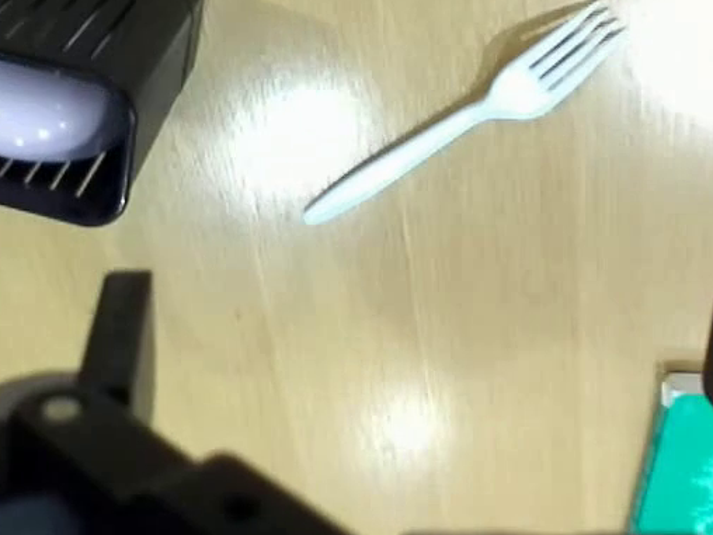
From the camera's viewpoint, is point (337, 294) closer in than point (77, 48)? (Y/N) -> N
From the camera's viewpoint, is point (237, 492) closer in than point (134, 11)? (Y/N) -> Y
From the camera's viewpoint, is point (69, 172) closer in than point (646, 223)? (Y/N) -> Y
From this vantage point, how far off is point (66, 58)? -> 32.9 centimetres
